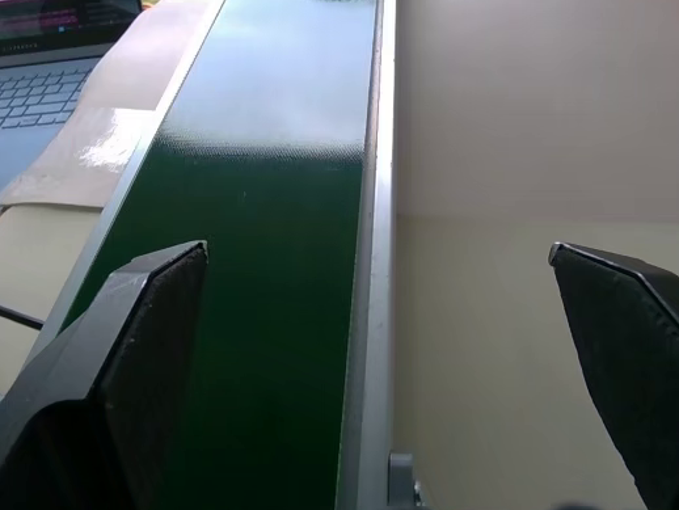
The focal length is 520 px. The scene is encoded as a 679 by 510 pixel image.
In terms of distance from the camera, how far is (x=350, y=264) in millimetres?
151

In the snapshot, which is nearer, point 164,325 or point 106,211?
point 164,325

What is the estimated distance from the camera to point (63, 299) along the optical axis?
15.6 centimetres

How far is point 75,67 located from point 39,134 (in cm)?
10.2

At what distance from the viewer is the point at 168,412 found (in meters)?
0.079

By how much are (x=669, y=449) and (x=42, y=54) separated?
57.5 centimetres

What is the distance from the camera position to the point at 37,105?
1.464ft

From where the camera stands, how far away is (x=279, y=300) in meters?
0.145

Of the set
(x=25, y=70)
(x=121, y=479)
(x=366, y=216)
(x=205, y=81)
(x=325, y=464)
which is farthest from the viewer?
(x=25, y=70)

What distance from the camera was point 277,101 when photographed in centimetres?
20.3

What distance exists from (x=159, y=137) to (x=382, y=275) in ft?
0.373

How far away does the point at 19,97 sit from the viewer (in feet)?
1.499

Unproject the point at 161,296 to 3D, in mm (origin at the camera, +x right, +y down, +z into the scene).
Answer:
(-27, 6, 78)

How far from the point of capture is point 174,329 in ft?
0.272

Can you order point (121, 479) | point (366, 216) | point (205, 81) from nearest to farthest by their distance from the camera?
point (121, 479) < point (366, 216) < point (205, 81)

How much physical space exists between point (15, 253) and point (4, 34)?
0.360 metres

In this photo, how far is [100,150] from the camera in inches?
11.01

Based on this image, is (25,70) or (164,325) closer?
(164,325)

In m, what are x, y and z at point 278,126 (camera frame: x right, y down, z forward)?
(-0.023, -0.049, 0.194)

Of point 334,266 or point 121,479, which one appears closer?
point 121,479

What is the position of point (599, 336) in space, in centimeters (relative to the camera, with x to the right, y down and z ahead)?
(4.4, 1.4, 8.8)

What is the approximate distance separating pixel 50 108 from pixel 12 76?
86 millimetres
